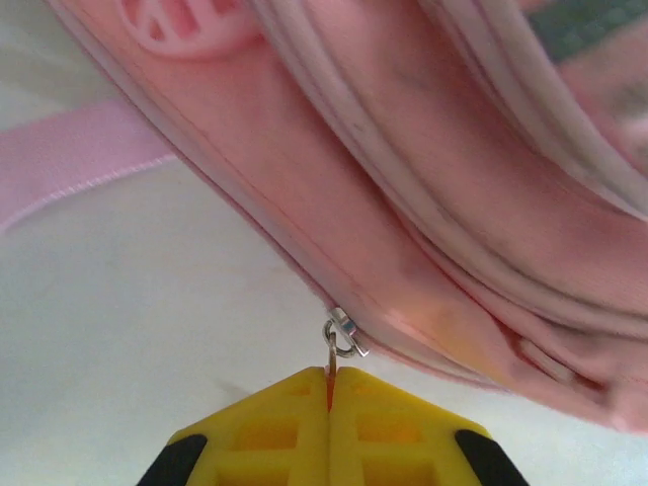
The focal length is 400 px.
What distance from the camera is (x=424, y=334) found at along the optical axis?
96 millimetres

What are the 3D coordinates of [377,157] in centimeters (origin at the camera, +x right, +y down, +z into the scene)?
(1.2, -1.9, 8.9)

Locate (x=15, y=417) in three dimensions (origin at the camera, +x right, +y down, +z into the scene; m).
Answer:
(-0.123, 0.070, 0.157)

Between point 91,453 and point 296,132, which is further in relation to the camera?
point 91,453

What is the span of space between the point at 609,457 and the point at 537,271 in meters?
0.138

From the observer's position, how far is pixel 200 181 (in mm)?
136

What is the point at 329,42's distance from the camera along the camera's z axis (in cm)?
8.3

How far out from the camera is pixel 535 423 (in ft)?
0.534

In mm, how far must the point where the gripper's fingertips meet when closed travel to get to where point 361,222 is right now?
40

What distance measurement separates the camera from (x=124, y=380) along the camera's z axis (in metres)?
0.154

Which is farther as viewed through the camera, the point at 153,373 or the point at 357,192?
the point at 153,373

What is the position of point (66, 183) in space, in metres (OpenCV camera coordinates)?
(-0.089, -0.020, 0.135)

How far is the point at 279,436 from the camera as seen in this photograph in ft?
0.238

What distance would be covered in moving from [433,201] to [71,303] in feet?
0.442

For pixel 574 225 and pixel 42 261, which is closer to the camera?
pixel 574 225

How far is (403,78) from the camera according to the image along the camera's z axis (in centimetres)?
8.5

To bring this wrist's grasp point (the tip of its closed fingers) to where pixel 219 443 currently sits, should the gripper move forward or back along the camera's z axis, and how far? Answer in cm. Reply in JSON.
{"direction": "back", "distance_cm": 3.2}

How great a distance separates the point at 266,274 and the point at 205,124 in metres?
0.061

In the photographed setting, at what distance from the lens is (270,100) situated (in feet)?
0.325

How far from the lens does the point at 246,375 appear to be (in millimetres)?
154

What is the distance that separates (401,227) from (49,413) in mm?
158

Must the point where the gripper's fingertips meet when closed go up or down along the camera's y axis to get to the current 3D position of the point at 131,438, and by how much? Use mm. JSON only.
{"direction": "down", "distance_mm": 46}

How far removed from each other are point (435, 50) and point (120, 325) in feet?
0.457

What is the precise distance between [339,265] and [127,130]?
0.090m

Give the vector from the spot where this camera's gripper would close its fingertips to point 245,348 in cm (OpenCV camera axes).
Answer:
(-3.2, 0.6, 5.8)
